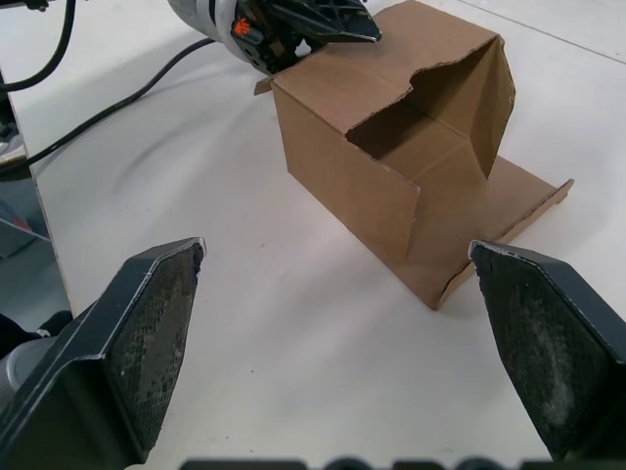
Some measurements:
Along the camera's viewing axis, pixel <371, 36> is 188 millimetres out.
Seen from the camera, pixel <288, 73> lies at a depth of 195 millimetres.
The difference in camera distance, pixel <419, 317> minus pixel <522, 287>, is 105 millimetres.
Pixel <386, 352> appears at a camera distance of 178 millimetres.
